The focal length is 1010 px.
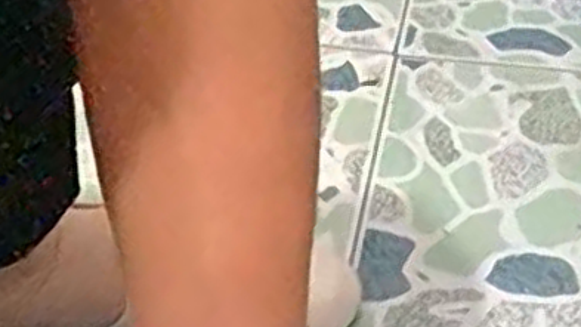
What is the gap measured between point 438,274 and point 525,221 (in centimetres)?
6.3

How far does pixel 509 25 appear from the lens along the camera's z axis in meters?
0.68

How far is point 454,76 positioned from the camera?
0.64 m

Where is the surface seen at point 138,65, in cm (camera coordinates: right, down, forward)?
(-3.6, -2.4, 25.0)

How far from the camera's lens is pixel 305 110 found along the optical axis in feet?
0.85

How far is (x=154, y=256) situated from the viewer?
247mm

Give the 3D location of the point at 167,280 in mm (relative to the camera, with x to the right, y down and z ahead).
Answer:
(-29, 28, 245)

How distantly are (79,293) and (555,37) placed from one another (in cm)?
37.0

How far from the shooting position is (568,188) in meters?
0.56

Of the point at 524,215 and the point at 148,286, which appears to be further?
the point at 524,215

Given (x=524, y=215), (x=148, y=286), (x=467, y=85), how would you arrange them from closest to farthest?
1. (x=148, y=286)
2. (x=524, y=215)
3. (x=467, y=85)

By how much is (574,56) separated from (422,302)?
0.23m

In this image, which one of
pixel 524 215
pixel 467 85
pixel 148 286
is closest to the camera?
pixel 148 286

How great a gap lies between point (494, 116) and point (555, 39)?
9.5cm

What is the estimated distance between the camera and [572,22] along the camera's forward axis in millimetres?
671

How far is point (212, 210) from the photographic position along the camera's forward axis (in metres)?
0.24

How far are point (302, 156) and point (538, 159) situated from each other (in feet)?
1.15

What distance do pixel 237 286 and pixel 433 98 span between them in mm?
404

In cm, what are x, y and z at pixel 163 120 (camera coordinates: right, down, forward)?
(-3.0, -1.0, 24.6)

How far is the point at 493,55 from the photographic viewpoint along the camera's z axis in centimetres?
65.6

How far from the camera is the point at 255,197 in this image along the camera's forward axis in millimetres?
246

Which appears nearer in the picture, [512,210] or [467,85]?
[512,210]

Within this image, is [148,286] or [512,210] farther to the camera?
[512,210]
